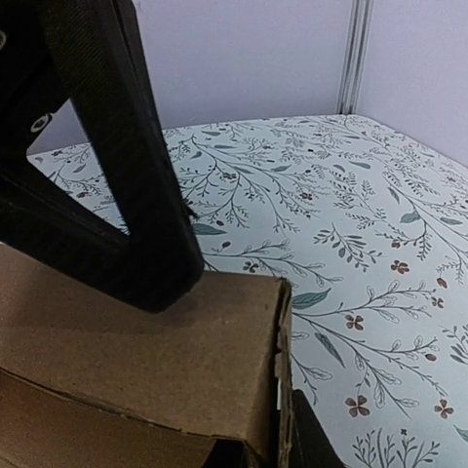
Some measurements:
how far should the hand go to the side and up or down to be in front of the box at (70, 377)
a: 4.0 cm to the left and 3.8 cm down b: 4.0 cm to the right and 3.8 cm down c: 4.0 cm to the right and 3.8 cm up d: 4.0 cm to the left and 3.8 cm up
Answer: d
